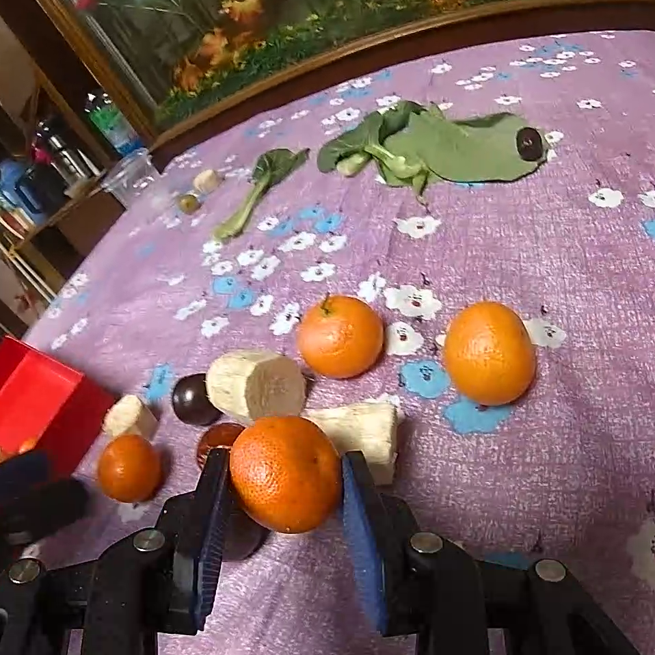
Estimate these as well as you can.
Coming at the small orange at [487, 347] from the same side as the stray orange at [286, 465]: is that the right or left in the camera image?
Left.
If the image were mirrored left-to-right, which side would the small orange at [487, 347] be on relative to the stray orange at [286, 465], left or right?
Left.
